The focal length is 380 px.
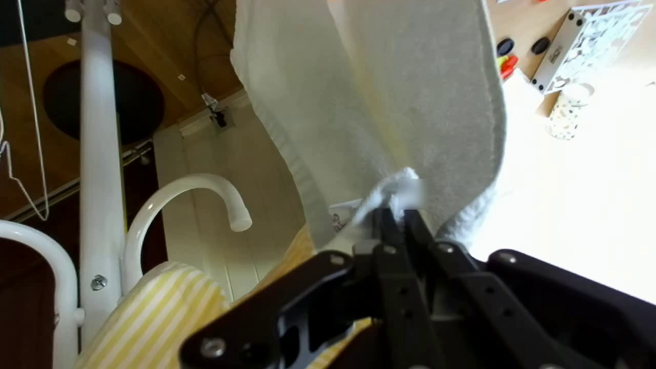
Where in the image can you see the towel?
(328, 102)

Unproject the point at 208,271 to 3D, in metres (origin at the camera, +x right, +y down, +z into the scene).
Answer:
(-0.372, 0.257, 1.143)

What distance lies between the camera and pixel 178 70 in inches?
52.12

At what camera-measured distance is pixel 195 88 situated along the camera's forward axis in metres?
1.40

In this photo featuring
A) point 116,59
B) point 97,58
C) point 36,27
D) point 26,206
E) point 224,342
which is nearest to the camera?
point 224,342

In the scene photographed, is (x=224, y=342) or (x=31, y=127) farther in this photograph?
(x=31, y=127)

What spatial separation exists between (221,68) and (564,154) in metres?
1.12

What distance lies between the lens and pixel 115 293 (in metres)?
0.32

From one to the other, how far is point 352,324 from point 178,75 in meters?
1.40

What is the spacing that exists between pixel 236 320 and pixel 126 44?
1.35 metres

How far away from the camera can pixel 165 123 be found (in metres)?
1.47

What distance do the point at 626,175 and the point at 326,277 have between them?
0.96 meters

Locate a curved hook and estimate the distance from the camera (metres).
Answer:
[190, 186], 0.355 metres

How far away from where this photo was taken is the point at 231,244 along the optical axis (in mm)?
1183

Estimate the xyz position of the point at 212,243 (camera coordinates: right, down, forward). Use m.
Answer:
(-0.377, 0.180, 1.198)

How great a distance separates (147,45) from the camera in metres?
1.22

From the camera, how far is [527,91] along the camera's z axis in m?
0.76

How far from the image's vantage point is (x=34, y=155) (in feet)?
4.41

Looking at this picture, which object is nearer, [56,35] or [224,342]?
[224,342]
